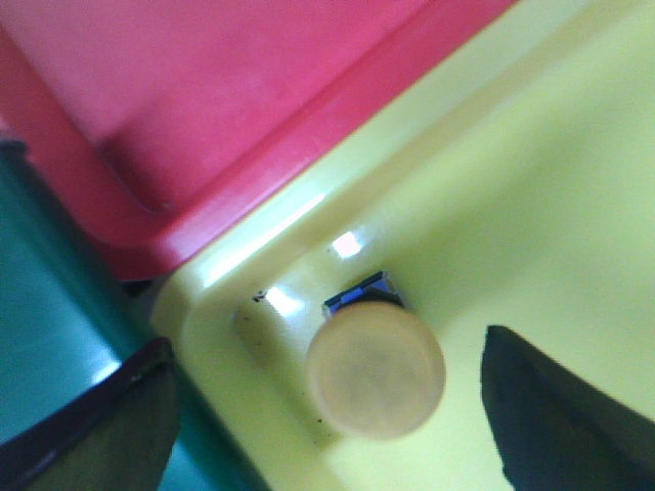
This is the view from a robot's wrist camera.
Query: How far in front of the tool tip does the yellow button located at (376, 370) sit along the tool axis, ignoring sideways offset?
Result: 1.7 cm
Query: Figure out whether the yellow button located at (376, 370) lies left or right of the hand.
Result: right
